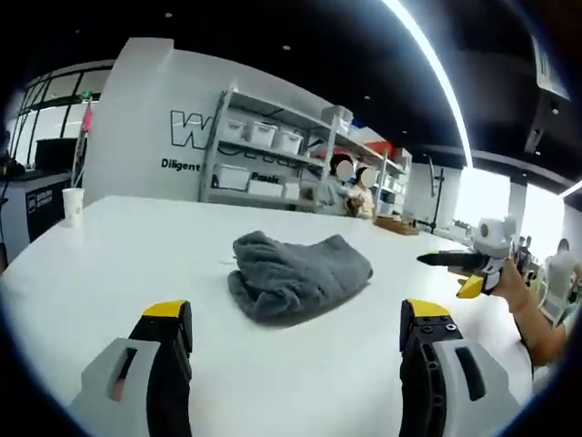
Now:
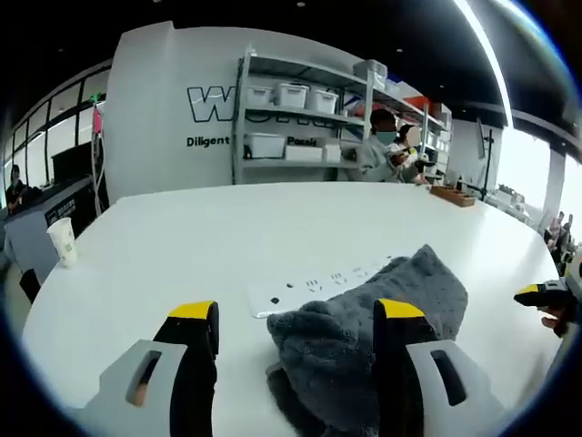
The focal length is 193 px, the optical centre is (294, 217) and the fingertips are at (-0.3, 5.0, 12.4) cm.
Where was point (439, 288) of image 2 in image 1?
[345, 257]
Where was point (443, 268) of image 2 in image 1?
[349, 246]
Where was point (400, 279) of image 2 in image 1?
[314, 250]
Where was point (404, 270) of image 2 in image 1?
[318, 245]
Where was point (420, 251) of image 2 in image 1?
[333, 237]
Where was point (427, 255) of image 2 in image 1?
[338, 238]
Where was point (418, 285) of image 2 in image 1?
[328, 254]
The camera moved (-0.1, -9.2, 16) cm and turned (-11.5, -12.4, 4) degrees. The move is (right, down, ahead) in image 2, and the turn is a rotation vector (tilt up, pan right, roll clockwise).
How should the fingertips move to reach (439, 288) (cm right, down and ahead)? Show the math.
Same point in image 1: (345, 257)
Lens distortion: too large to triangulate
Estimated depth ≈ 17.1 cm
Right of the camera ≈ 17.4 cm
Down from the camera ≈ 8.4 cm
Offset = (right, down, depth) - fingertips = (17.4, 8.4, 17.1) - (-0.3, 5.0, 12.4) = (17.7, 3.4, 4.7) cm
If I closed now, would that point be between the fingertips? no
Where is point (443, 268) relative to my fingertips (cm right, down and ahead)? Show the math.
Same point in image 1: (349, 246)
Lens distortion: too large to triangulate
Estimated depth ≈ 19.2 cm
Right of the camera ≈ 19.7 cm
Down from the camera ≈ 6.6 cm
Offset = (right, down, depth) - fingertips = (19.7, 6.6, 19.2) - (-0.3, 5.0, 12.4) = (20.0, 1.6, 6.8) cm
If I closed now, would that point be between the fingertips? no
